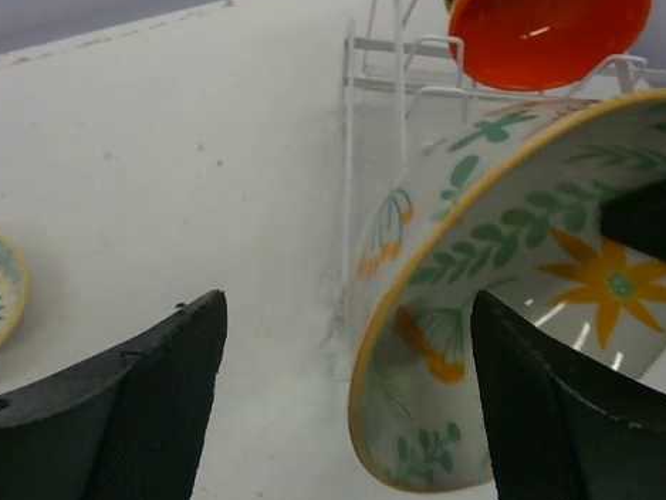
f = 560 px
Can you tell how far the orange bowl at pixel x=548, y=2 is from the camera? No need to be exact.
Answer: 32 centimeters.
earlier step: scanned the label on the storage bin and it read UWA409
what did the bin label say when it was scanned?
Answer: UWA409
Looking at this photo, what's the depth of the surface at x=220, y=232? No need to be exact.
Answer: 54 centimeters.
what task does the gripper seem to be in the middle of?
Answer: loading or unloading a dish rack
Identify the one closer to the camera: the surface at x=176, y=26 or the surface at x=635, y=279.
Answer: The surface at x=635, y=279.
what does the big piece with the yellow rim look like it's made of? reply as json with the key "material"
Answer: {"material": "ceramic"}
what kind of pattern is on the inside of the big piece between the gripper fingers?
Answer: orange flowers and green leaves
